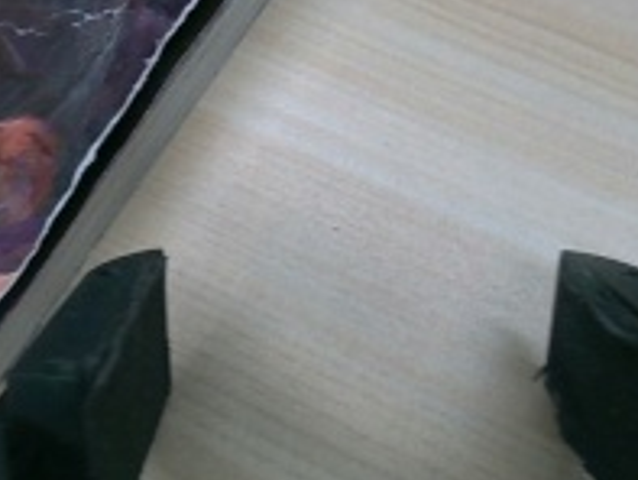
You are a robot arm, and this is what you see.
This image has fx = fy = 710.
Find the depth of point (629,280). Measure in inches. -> I'd estimate 3.4in.
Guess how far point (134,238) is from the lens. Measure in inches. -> Around 4.7in.
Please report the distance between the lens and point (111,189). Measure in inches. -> Approximately 4.6in.
